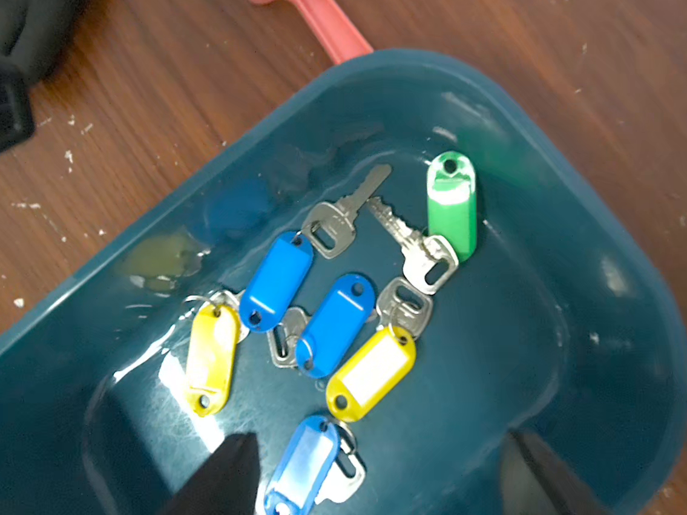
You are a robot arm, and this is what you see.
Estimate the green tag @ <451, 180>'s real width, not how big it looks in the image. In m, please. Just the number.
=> 0.022
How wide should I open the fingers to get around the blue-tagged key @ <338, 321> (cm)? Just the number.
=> 2.3
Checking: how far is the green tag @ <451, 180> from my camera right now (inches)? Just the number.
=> 7.5
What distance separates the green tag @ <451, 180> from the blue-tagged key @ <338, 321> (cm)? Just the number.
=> 8.3
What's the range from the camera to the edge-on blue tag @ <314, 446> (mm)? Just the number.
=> 188
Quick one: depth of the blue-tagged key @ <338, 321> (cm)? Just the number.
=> 19.8
